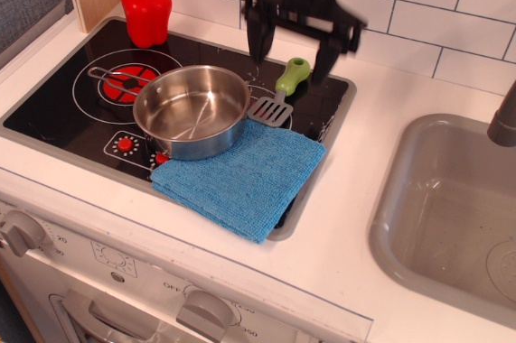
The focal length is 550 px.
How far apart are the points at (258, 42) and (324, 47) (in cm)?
6.0
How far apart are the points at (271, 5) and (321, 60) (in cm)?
6.3
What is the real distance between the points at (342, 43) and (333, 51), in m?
0.011
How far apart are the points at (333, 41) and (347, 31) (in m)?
0.017
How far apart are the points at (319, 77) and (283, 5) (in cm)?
6.8
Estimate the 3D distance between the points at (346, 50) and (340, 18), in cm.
2.8
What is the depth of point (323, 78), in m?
0.456
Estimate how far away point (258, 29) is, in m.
0.452
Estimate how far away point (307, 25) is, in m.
0.444
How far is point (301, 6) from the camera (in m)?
0.422
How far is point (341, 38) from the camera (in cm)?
43.0
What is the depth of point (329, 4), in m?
0.435
